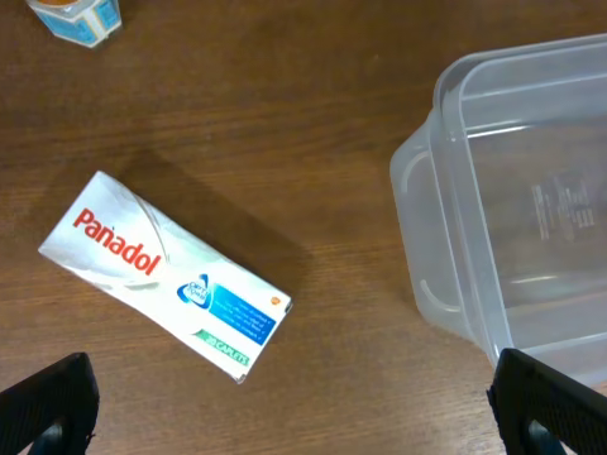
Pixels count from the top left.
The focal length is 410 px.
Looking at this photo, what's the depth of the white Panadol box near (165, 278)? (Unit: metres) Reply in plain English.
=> Its depth is about 0.202 m.
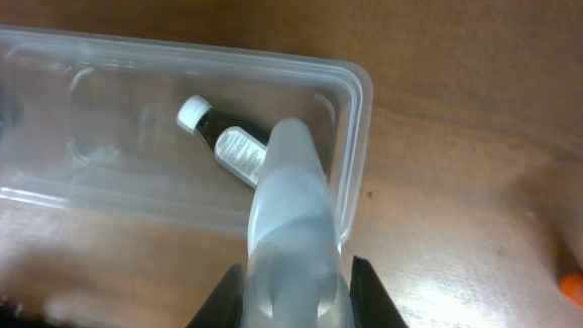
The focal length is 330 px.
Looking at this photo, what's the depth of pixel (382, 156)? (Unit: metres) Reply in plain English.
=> Its depth is about 0.329 m.
